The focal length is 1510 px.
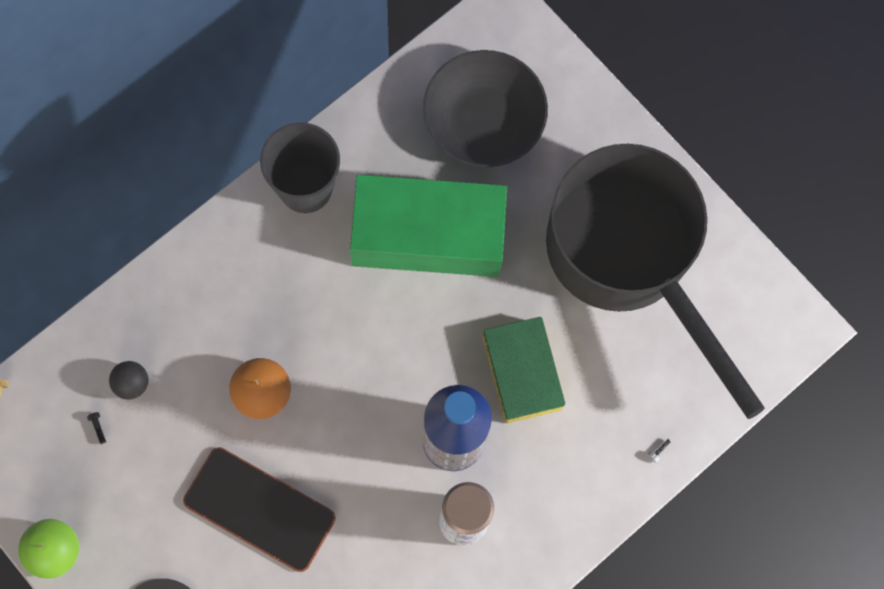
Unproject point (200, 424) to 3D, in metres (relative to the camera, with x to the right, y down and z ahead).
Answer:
(-0.266, 0.144, 1.669)

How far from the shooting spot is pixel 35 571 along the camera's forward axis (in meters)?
1.58

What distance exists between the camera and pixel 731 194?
105.42 inches

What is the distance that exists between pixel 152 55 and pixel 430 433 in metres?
0.70

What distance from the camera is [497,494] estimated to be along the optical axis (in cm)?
165.8

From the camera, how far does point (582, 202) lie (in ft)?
5.71

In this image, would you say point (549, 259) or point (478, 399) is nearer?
point (478, 399)

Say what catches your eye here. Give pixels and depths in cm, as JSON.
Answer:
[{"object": "bottle", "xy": [456, 427], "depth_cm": 148.8}, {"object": "pot", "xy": [636, 243], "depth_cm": 172.9}]

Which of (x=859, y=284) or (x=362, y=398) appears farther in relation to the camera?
(x=859, y=284)

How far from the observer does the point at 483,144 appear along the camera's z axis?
1.75m

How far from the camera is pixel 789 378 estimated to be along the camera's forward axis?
1.70 meters

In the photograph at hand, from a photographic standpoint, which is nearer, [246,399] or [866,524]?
[246,399]

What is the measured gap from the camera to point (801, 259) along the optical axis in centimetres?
265.1

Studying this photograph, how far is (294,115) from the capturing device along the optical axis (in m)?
2.47

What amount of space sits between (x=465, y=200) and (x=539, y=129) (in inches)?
5.36

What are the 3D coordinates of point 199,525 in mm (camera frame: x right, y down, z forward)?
(-263, 251, 1642)

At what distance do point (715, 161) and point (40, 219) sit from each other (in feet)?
3.97

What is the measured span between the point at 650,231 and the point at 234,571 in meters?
0.60
